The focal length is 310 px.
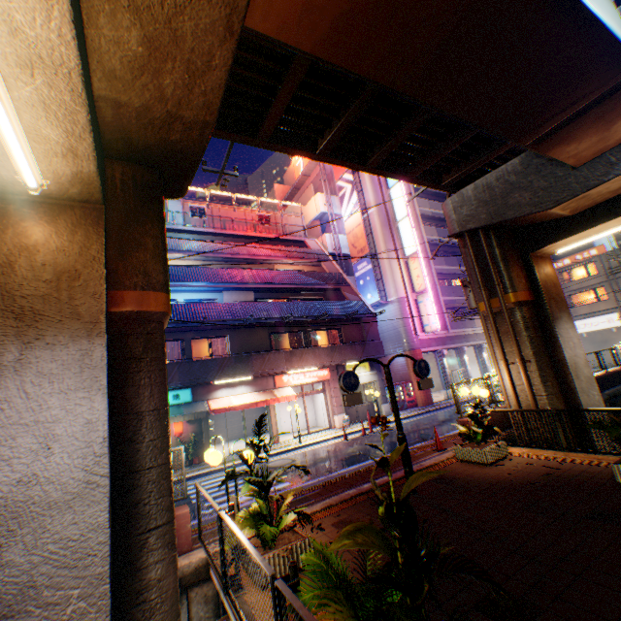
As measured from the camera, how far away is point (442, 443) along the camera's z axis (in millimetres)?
12516

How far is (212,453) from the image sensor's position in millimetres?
6289

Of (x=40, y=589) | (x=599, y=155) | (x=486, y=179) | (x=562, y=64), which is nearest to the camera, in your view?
(x=40, y=589)

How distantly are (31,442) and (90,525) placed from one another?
1.22 meters

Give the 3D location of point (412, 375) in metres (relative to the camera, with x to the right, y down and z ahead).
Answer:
(8.37, 5.36, 25.39)

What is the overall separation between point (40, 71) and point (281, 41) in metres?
2.96

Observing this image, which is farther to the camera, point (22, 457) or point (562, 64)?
point (562, 64)

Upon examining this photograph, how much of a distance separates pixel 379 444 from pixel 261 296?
1295 centimetres

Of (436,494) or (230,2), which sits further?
(436,494)

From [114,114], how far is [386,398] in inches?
886

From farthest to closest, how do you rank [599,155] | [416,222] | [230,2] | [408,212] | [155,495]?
[416,222] → [408,212] → [599,155] → [155,495] → [230,2]

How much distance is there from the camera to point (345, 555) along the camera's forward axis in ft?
18.1

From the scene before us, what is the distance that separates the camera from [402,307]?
26.5 metres

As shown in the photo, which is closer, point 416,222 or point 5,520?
point 5,520

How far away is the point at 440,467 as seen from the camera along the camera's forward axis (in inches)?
364

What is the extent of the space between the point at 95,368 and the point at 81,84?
3260mm

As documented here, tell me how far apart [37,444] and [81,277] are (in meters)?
2.19

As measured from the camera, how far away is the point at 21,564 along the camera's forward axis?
3395 millimetres

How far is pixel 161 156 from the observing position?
17.4 feet

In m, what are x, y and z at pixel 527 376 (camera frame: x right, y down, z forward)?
(7.06, 2.16, 10.11)

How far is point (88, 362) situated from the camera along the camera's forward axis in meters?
4.17

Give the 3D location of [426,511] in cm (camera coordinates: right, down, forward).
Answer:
(248, 430, 664)

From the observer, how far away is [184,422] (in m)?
17.2
